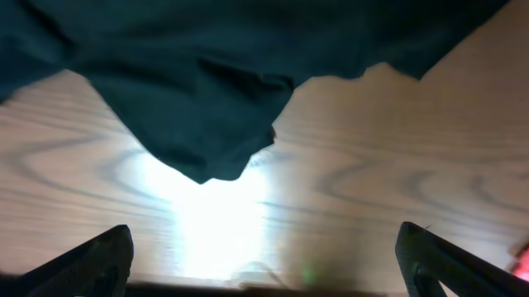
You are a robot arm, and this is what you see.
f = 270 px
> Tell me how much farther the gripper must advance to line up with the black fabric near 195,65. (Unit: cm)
17.5 cm
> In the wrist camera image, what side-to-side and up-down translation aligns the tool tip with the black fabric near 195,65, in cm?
left: 6.0 cm; up: 3.8 cm
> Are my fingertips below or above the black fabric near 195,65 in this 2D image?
below
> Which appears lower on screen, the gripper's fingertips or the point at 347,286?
the point at 347,286
